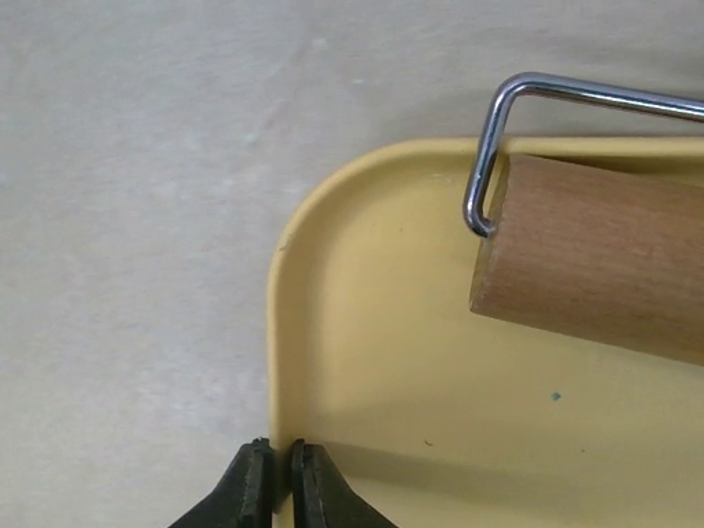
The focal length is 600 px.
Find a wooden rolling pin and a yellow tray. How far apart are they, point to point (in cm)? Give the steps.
Wooden rolling pin: pixel (685, 272), depth: about 10.2 cm
Yellow tray: pixel (503, 429), depth: about 14.1 cm
Offset across the image: about 3.7 cm
Depth offset = 14.1 - 10.2 = 3.9 cm
Total distance = sqrt(offset across the image^2 + depth offset^2) = sqrt(3.7^2 + 3.9^2) = 5.4 cm
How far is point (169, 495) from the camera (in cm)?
18.3
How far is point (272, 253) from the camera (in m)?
0.149
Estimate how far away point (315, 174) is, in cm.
14.0
